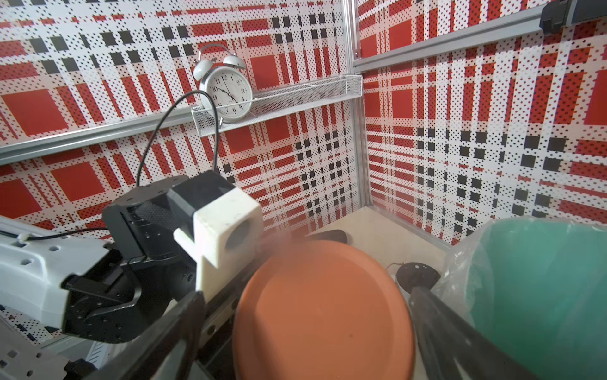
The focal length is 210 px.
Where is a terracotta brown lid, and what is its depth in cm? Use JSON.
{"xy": [329, 342], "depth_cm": 8.5}
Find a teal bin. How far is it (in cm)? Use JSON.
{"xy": [523, 281], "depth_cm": 24.3}
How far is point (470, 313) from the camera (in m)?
0.16
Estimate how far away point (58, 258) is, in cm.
19.2
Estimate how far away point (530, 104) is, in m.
0.37
